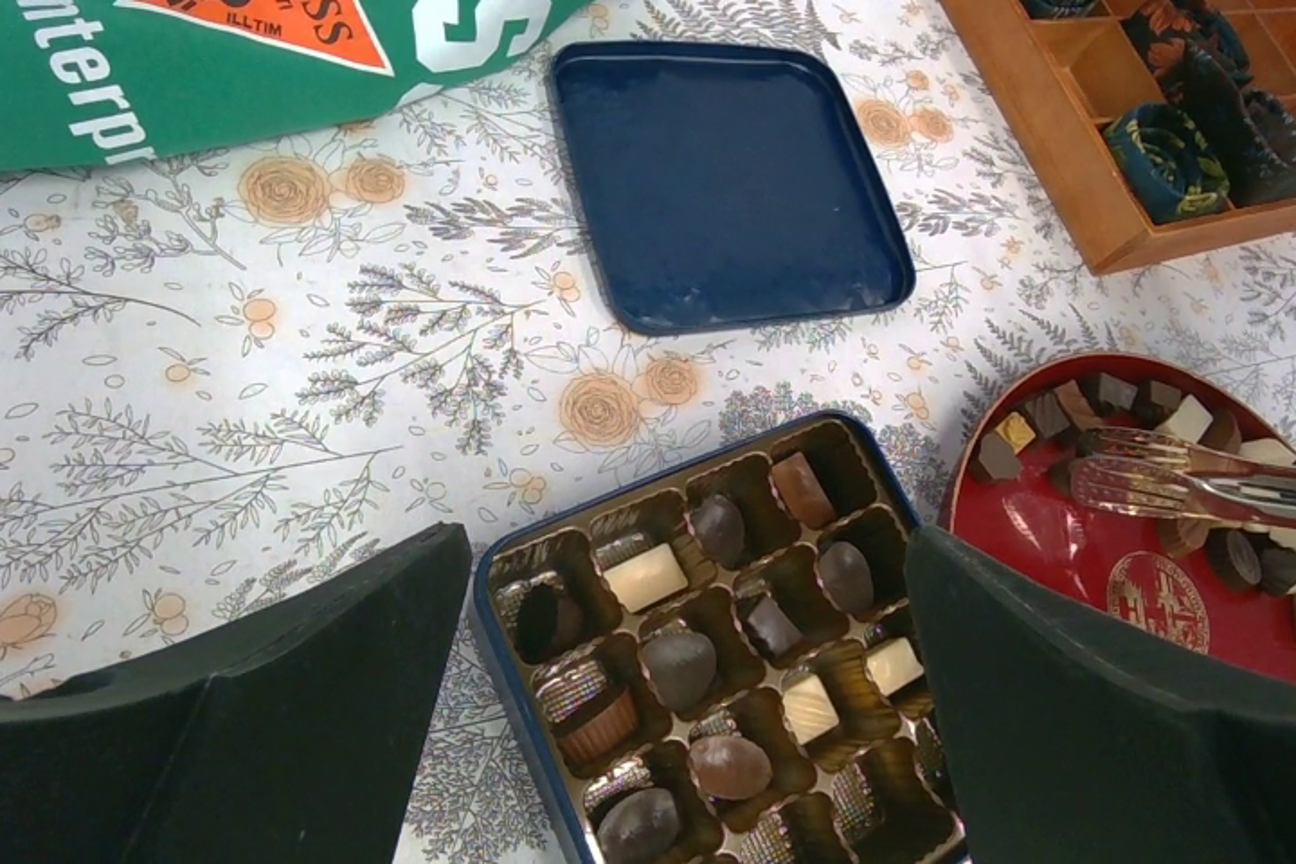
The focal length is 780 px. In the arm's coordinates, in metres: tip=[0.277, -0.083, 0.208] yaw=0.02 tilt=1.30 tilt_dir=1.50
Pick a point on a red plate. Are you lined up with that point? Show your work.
Red plate: at (1084, 549)
Where the gripper would land, going straight down: (568, 654)
Error right in the image ~ 0.286 m
Error up in the image ~ 0.072 m
Image right, in the arm's axes = (cos(yaw), sin(yaw)) = (cos(0.02), sin(0.02)) = (1.000, 0.020)
Image up, in the arm's axes = (-sin(yaw), cos(yaw)) = (-0.020, 1.000)
Move = error right * image right + error up * image up = 0.286 * (1.000, 0.020) + 0.072 * (-0.020, 1.000) = (0.285, 0.078) m
Goal = tip + move = (0.277, -0.083) + (0.285, 0.078) = (0.562, -0.005) m
Distance to move = sqrt(0.285**2 + 0.078**2) = 0.295 m
Lined up (within 0.02 m)? 0.295 >= 0.02, so no
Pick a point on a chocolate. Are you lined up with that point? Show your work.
Chocolate: at (729, 760)
Where the gripper would land, going straight down: (568, 654)
Error right in the image ~ 0.071 m
Error up in the image ~ -0.036 m
Image right, in the arm's axes = (cos(yaw), sin(yaw)) = (cos(0.02), sin(0.02)) = (1.000, 0.020)
Image up, in the arm's axes = (-sin(yaw), cos(yaw)) = (-0.020, 1.000)
Move = error right * image right + error up * image up = 0.071 * (1.000, 0.020) + (-0.036) * (-0.020, 1.000) = (0.072, -0.035) m
Goal = tip + move = (0.277, -0.083) + (0.072, -0.035) = (0.349, -0.118) m
Distance to move = sqrt(0.072**2 + (-0.035)**2) = 0.080 m
Lined up (within 0.02 m)? 0.080 >= 0.02, so no
